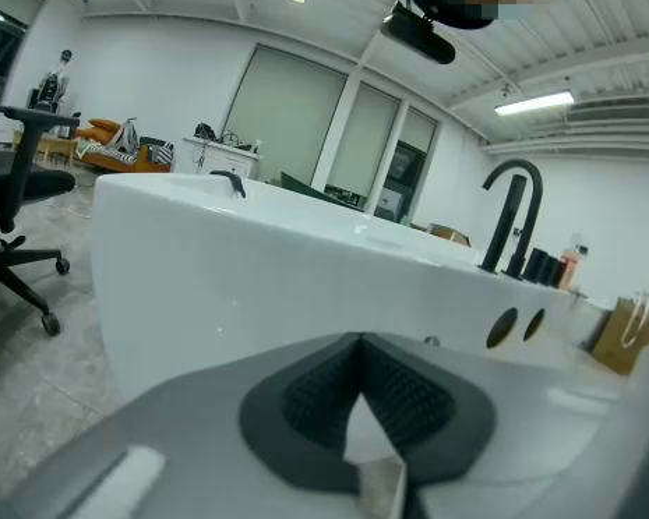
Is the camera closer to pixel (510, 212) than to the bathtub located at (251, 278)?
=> no
